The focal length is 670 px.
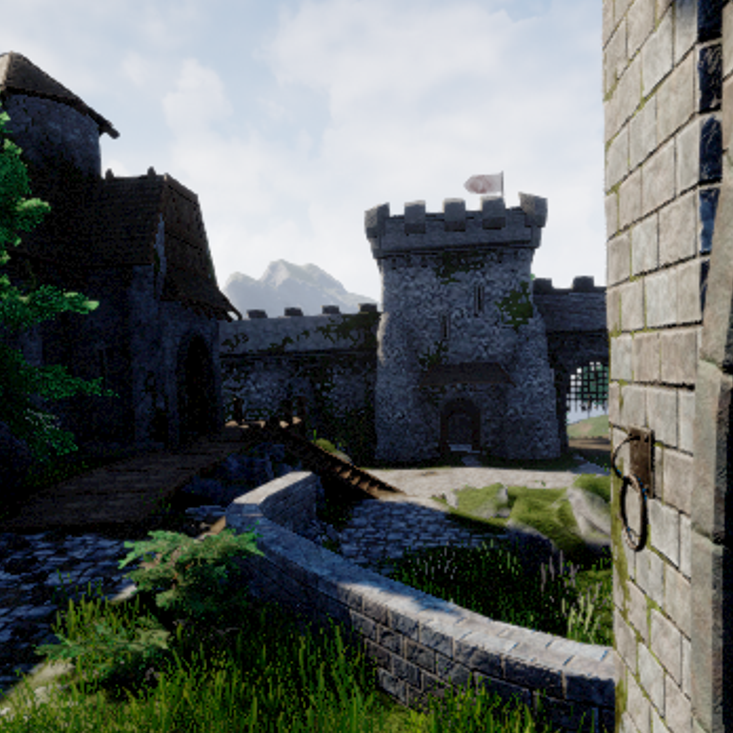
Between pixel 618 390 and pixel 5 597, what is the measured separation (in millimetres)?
7834

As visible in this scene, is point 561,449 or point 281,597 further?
point 561,449

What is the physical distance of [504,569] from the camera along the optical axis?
14355 millimetres

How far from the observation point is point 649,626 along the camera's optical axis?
7.73 feet

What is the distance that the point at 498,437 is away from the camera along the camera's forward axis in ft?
150

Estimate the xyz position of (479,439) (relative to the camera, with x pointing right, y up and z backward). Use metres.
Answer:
(7.67, -5.12, -46.29)

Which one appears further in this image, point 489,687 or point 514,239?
point 514,239

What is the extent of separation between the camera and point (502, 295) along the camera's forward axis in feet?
150

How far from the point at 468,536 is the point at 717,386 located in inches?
654

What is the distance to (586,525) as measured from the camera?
1762cm

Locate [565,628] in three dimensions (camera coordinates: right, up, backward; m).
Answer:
(4.92, -6.54, -16.56)

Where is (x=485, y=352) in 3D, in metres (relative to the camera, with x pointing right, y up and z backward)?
(7.95, 0.76, -45.81)

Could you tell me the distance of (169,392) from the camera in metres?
21.7

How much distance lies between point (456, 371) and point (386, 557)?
30.7 metres

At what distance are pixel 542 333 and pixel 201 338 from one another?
27551 millimetres

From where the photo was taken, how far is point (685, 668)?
2.03 meters

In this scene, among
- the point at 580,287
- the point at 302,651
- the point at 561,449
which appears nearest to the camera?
the point at 302,651

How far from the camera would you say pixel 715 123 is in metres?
1.86

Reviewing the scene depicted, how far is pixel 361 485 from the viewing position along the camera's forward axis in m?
24.1

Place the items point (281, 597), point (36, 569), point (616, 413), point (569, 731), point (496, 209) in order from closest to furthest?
point (616, 413) → point (569, 731) → point (281, 597) → point (36, 569) → point (496, 209)

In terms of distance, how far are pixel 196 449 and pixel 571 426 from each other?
66.6 m

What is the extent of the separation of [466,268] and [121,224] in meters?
28.3

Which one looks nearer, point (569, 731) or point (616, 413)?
point (616, 413)
